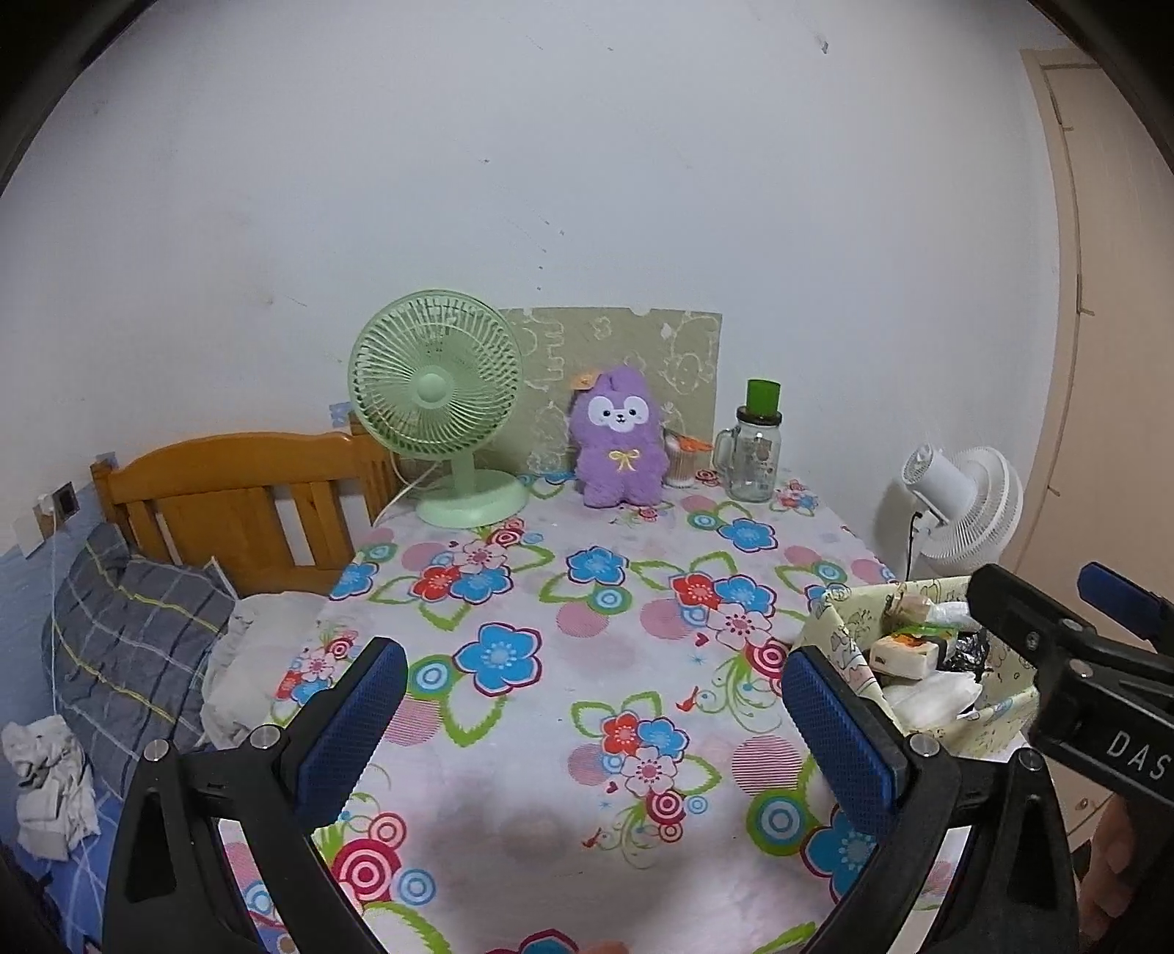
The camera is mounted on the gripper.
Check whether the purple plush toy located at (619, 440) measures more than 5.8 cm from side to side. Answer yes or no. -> Yes.
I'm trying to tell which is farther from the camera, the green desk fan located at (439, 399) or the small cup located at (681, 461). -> The small cup.
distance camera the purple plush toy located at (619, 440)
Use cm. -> 65.4 cm.
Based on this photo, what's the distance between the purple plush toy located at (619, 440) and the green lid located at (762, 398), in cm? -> 22.5 cm.
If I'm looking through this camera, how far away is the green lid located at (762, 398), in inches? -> 24.6 in.
